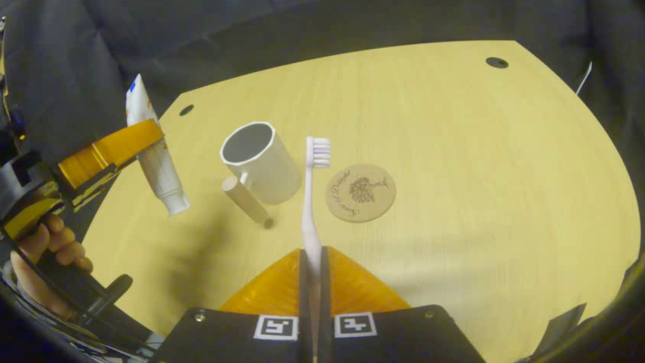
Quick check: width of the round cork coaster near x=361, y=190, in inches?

3.1 inches.

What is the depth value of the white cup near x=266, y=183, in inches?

10.4 inches.

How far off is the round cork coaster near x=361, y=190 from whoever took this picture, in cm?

27.2 centimetres.

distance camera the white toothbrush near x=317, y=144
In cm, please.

17.1 centimetres.

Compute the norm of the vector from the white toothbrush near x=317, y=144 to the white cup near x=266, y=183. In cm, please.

11.7 centimetres.

